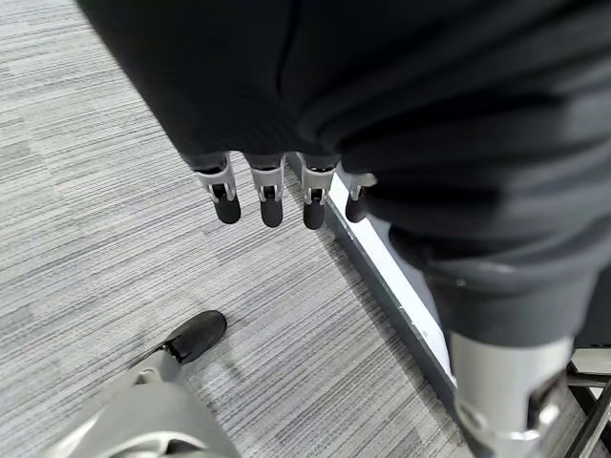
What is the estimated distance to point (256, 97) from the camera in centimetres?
7.3

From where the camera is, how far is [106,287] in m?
0.53

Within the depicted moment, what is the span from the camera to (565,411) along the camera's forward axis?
0.77 m

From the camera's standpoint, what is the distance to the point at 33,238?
1.678 ft

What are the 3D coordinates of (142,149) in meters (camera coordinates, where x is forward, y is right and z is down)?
(0.599, -0.339, -0.195)

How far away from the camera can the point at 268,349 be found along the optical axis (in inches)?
23.44

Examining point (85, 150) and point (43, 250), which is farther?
point (85, 150)

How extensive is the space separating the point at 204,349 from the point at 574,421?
37.22 inches

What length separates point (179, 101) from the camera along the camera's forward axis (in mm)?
76

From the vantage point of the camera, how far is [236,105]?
0.08 m

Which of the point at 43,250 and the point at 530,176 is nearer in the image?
the point at 530,176

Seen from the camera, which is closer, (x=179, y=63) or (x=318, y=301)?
(x=179, y=63)

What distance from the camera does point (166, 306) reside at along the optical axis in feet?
1.82

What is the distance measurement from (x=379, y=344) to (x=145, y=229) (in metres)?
0.55

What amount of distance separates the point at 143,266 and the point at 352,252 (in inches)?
16.97

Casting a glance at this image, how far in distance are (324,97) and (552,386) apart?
0.09 meters

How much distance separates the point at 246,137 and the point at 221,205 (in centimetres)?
9.5

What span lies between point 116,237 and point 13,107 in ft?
1.01

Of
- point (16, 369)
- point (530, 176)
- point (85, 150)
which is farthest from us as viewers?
point (85, 150)

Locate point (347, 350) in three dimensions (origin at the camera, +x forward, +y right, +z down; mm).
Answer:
(648, 78, 227)

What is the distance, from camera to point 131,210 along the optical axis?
1.865 ft

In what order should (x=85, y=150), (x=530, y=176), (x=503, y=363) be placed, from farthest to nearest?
(x=85, y=150) → (x=503, y=363) → (x=530, y=176)

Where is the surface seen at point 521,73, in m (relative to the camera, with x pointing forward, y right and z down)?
(0.045, 0.031, -0.026)
